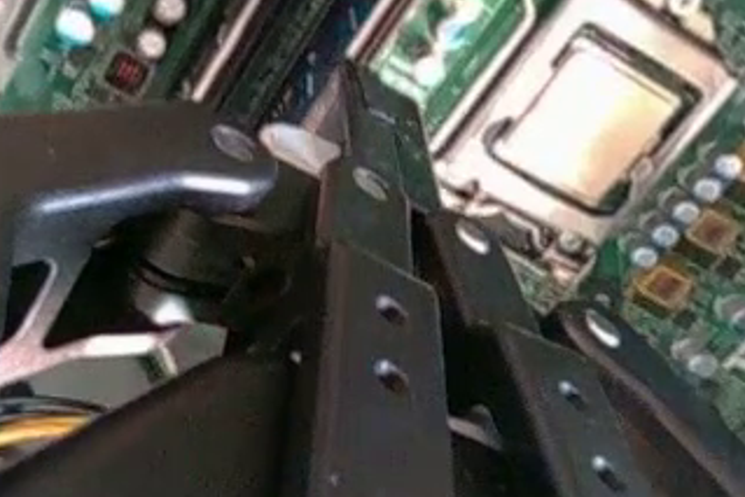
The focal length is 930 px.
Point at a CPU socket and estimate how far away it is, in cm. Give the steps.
Pixel: (564, 136)
Edges: (509, 218), (655, 15)
Size in pixels = √((655 - 509)² + (218 - 15)²) = 250 px
Real size ≈ 5.7 cm
Distance = focal length × real size / size in pixels = 930 × 5.7 / 250 = 21.2 cm
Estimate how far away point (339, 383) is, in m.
0.081
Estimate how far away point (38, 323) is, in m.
0.101
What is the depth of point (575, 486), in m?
0.082
